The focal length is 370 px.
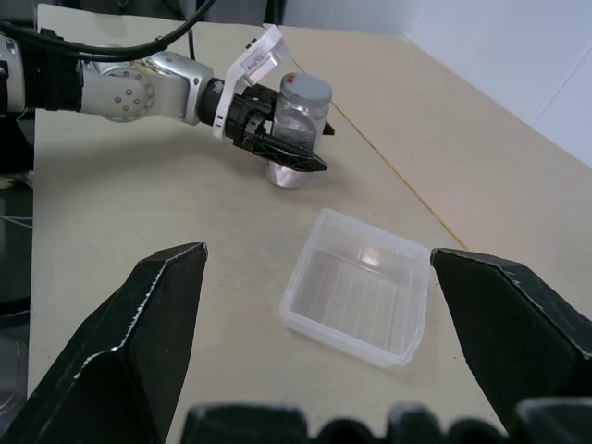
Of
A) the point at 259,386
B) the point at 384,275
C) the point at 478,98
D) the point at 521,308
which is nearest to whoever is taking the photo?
the point at 521,308

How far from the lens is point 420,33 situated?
911 mm

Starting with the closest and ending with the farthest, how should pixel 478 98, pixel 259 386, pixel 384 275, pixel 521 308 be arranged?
1. pixel 521 308
2. pixel 259 386
3. pixel 384 275
4. pixel 478 98

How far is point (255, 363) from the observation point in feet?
0.850

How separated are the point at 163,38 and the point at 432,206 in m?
0.340

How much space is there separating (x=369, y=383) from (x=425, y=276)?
0.112 m

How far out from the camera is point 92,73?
0.980ft

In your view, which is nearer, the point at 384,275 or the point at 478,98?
the point at 384,275

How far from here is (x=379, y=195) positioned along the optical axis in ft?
1.424

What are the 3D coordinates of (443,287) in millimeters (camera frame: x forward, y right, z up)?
(98, 41, -18)

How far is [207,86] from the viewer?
0.359m

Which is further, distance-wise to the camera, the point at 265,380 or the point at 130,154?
the point at 130,154

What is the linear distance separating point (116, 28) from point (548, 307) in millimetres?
713

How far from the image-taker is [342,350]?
281mm

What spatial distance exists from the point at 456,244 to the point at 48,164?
0.428m

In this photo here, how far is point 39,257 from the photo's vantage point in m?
0.284

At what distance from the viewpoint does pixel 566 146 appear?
0.668 meters

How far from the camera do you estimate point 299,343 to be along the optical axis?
0.909 feet

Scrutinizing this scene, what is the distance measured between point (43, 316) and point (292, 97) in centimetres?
26.4

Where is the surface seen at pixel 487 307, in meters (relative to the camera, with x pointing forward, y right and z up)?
(0.078, 0.042, -0.018)

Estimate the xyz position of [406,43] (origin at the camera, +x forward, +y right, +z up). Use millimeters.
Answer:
(936, 297, 459)

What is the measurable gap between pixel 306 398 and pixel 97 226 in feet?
0.731

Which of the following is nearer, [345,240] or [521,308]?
[521,308]
